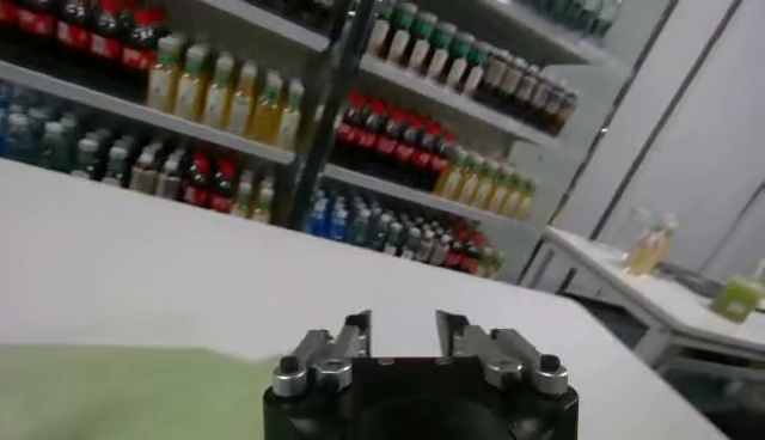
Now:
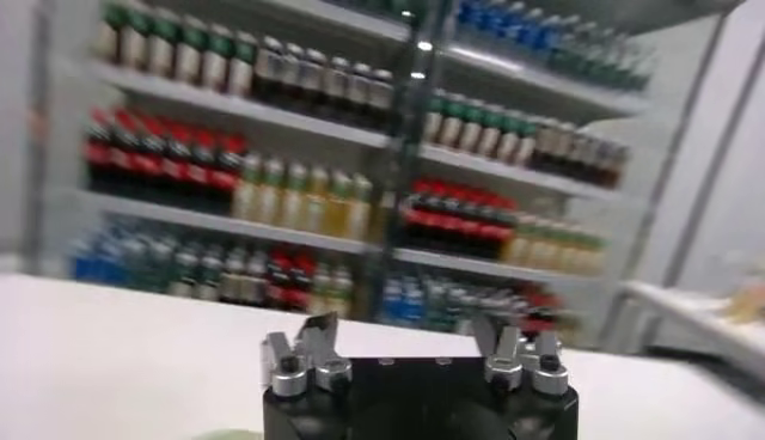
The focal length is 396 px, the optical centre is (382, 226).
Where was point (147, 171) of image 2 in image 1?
[34, 31]
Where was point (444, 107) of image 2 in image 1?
[394, 16]
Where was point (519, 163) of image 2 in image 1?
[466, 93]
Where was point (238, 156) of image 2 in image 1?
[154, 33]
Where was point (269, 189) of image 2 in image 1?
[189, 79]
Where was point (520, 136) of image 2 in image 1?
[470, 65]
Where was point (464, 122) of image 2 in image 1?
[414, 38]
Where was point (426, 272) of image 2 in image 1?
[357, 193]
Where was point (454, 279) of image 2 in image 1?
[385, 204]
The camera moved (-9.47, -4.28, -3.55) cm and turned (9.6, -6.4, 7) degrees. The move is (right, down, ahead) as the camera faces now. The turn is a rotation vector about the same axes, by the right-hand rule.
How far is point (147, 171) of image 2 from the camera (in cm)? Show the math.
In image 1: (34, 31)
Lens distortion: small
With the camera's turn undone = (34, 31) rotated by (-9.6, 6.4, -7) degrees = (107, 155)
Parallax in x = 107 - 147 = -40 px
Pixels from centre = 107 - 382 = -275 px
Depth = (focal length * move right - pixels from centre * move ahead) / parallax = (396 * (-9.47) - (-275) * (-3.55)) / (-40) = (-3750.12 - 976.25) / (-40) = -4726.37 / (-40) = 118.2 cm
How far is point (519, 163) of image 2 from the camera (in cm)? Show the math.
In image 1: (466, 93)
Lens distortion: small
With the camera's turn undone = (466, 93) rotated by (-9.6, 6.4, -7) degrees = (496, 149)
Parallax in x = 496 - 519 = -23 px
Pixels from centre = 496 - 382 = 114 px
Depth = (focal length * move right - pixels from centre * move ahead) / parallax = (396 * (-9.47) - 114 * (-3.55)) / (-23) = (-3750.12 - (-404.7)) / (-23) = -3345.42 / (-23) = 145.5 cm
